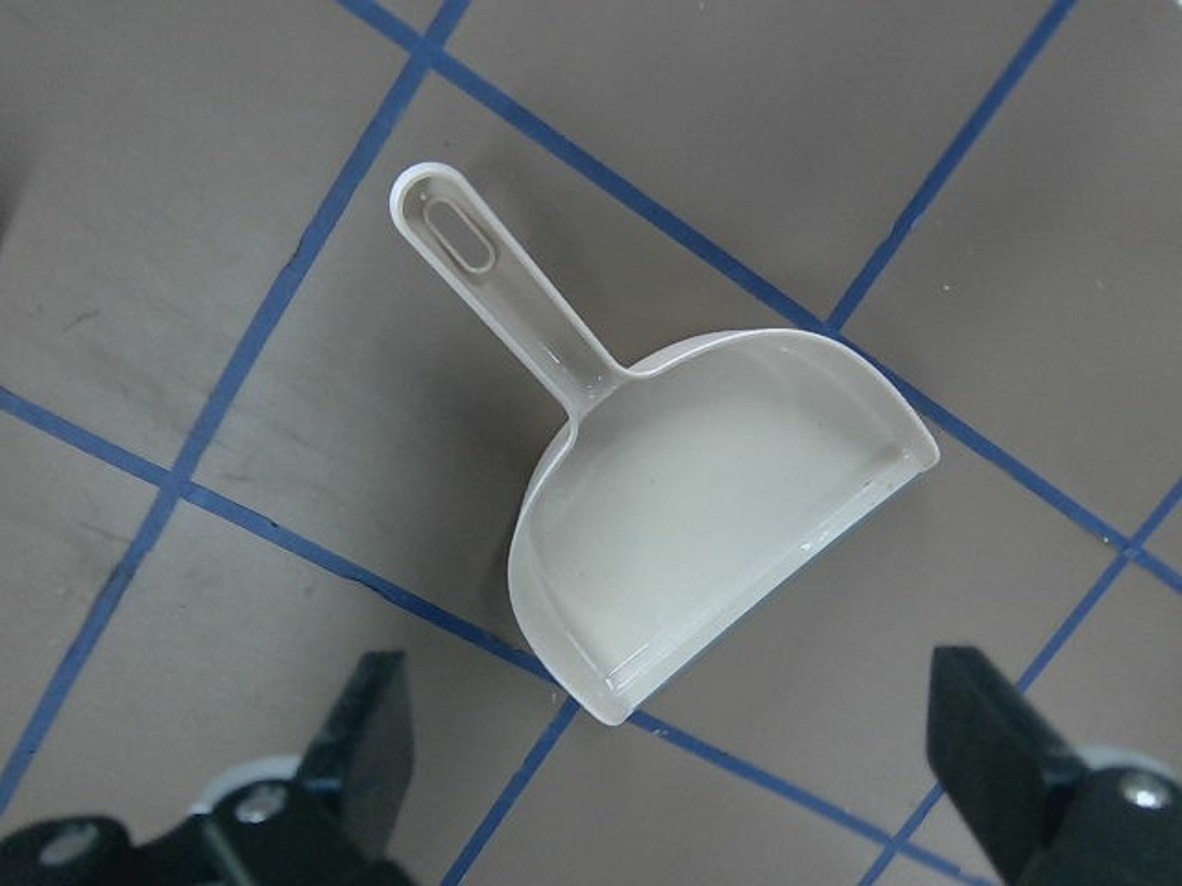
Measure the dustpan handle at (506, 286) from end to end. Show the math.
Actual span ≈ 14.0 cm
Endpoints: (403, 172), (604, 396)
Span in pixels = sqrt((604 - 403)^2 + (396 - 172)^2) = 301 px
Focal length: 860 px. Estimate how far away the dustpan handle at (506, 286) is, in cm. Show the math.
Depth = focal length * actual span / span in pixels = 860 * 14.0 / 301 = 40.0 cm
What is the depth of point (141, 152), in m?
0.37
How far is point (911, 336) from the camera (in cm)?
44.6
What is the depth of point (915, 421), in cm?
44.2
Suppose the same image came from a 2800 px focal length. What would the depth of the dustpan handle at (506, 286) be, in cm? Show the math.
Depth = focal length * actual span / span in pixels = 2800 * 14.0 / 301 = 130.2 cm
